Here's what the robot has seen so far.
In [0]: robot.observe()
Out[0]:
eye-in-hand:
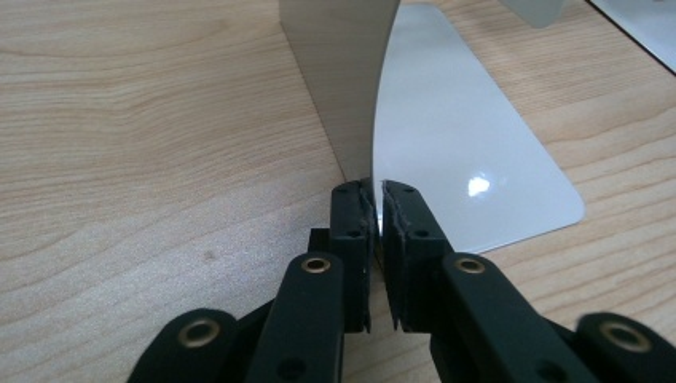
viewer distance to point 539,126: 18.1 centimetres.
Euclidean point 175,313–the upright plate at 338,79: 9.7 centimetres.
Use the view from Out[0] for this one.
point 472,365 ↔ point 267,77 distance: 16.5 centimetres.
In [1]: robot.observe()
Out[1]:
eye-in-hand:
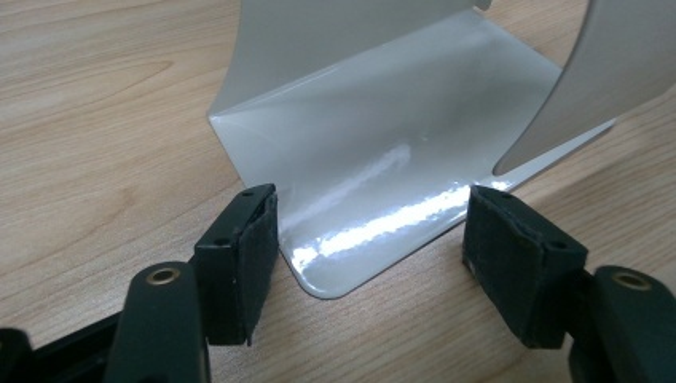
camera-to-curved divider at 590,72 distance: 8.9 centimetres.
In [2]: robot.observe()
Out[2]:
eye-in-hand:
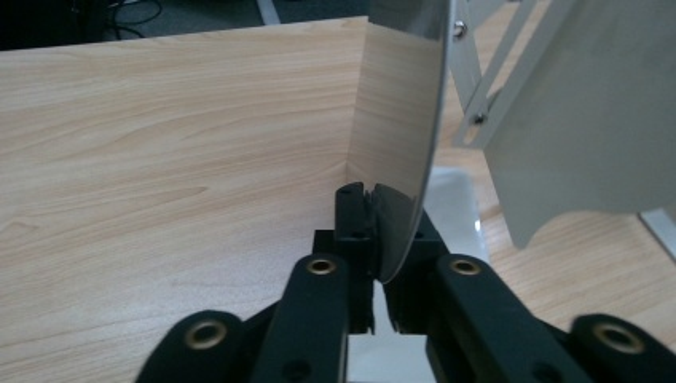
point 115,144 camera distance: 23.6 centimetres.
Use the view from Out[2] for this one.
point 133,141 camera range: 24.2 centimetres.
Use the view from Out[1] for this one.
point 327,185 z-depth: 15.9 centimetres.
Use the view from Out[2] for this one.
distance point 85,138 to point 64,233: 7.9 centimetres.
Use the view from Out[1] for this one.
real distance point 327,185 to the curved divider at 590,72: 10.3 centimetres.
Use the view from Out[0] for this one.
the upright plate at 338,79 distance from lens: 11.9 centimetres.
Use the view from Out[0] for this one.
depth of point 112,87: 16.6 centimetres.
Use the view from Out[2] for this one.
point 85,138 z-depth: 23.0 centimetres.
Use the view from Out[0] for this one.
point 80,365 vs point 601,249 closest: Point 80,365.
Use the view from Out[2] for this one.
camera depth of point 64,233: 18.3 centimetres.
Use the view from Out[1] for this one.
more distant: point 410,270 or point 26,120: Point 26,120.
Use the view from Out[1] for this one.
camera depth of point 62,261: 14.5 centimetres.
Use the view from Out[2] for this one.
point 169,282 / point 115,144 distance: 11.3 centimetres.
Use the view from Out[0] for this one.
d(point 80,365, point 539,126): 21.9 centimetres.
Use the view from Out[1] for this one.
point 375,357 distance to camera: 12.2 centimetres.
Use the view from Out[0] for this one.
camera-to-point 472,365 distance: 6.0 centimetres.
